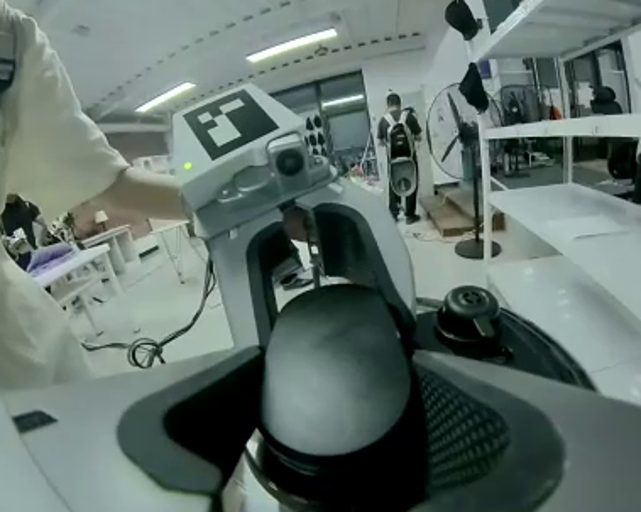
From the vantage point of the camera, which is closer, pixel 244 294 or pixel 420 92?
pixel 244 294

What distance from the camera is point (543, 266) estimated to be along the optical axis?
1.28 m

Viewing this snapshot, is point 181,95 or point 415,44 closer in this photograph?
point 415,44

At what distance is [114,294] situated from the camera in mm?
2970

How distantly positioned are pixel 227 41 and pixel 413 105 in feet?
9.69

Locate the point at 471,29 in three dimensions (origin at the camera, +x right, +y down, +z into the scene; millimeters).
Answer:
(773, -1168, 898)

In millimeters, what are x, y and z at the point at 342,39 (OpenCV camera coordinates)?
(304, -3448, 3255)

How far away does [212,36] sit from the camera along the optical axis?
245.5 cm

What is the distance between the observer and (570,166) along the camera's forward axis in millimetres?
1079

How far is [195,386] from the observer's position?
0.07m

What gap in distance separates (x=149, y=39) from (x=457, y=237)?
13.715ft

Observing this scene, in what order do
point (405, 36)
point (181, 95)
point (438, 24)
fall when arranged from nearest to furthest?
1. point (438, 24)
2. point (405, 36)
3. point (181, 95)

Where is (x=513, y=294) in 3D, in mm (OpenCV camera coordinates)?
(1041, 234, 1180)

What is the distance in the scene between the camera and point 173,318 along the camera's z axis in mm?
2157

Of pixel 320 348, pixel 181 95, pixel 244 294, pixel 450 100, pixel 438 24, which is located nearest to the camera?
pixel 320 348

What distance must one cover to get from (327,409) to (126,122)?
19.462 ft

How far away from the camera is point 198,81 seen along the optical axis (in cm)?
368.9

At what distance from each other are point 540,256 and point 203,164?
2299 millimetres

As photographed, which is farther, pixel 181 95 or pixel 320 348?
pixel 181 95

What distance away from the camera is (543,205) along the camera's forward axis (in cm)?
94.3

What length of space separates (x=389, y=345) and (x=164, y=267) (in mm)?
4290

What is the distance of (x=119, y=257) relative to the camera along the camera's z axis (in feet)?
12.06

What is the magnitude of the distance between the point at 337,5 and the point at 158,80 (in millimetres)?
2867
